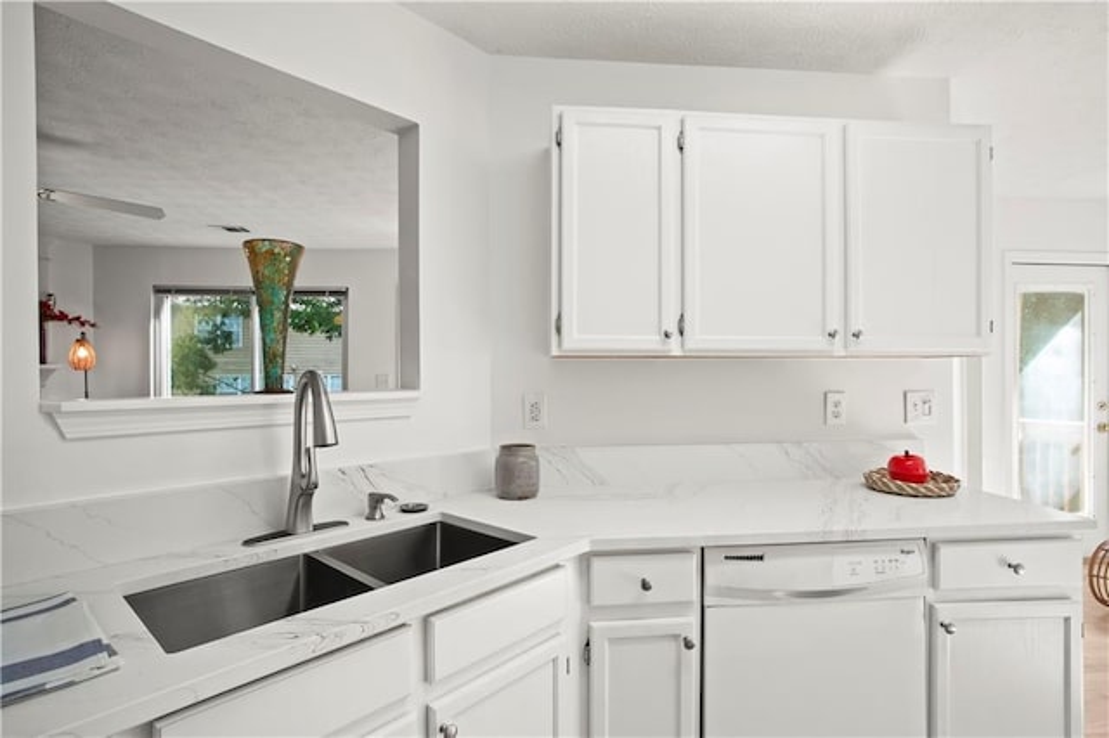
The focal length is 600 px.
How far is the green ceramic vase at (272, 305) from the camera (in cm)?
154.7
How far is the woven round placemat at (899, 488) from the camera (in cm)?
188.9
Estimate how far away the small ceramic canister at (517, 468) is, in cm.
184.2
